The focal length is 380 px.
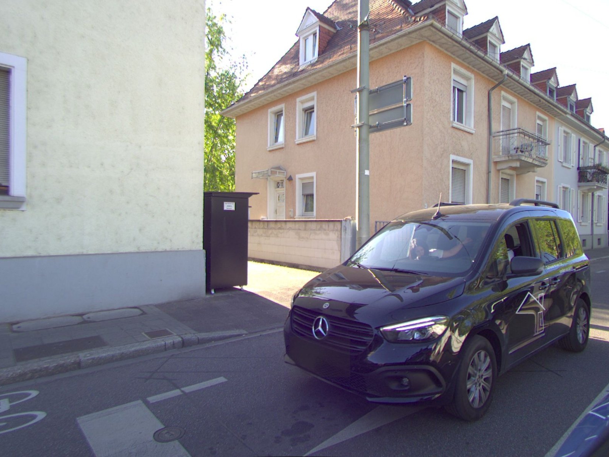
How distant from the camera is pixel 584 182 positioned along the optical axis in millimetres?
23593

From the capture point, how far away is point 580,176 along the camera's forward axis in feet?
77.3

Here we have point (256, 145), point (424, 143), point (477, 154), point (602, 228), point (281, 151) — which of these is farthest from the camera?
point (602, 228)

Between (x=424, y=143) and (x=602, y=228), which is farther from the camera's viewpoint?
(x=602, y=228)

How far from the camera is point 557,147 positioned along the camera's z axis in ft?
67.4

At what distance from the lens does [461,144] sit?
13726mm

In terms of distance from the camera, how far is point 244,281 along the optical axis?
872 centimetres

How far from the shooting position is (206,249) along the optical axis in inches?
291

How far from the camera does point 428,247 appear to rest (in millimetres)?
4922

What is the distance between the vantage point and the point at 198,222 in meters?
7.11

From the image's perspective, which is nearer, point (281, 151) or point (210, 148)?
point (281, 151)

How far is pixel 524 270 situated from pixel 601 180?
2558 cm

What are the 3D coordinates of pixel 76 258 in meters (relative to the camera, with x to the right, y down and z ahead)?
(-3.51, 0.45, 5.76)

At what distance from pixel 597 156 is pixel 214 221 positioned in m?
28.6

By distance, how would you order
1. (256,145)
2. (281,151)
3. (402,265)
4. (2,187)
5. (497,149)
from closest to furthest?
(402,265), (2,187), (497,149), (281,151), (256,145)

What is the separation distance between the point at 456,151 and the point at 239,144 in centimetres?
1159

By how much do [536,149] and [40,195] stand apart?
20310 mm

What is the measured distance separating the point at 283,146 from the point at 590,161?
21231 mm

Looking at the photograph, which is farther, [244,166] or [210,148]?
[210,148]

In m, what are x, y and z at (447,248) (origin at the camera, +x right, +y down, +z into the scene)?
(1.87, 0.25, 4.98)

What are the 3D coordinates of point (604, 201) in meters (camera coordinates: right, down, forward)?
(21.80, -1.87, 27.91)

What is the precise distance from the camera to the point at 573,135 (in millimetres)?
22548

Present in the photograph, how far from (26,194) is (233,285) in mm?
4110
